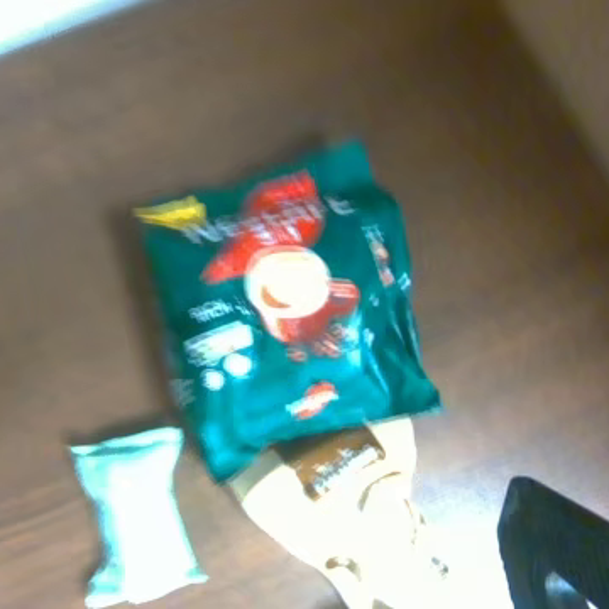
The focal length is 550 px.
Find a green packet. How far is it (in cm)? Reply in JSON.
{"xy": [276, 251], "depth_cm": 40.2}
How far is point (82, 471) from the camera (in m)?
0.426
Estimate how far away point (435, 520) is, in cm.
44.2
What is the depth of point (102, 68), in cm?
52.3
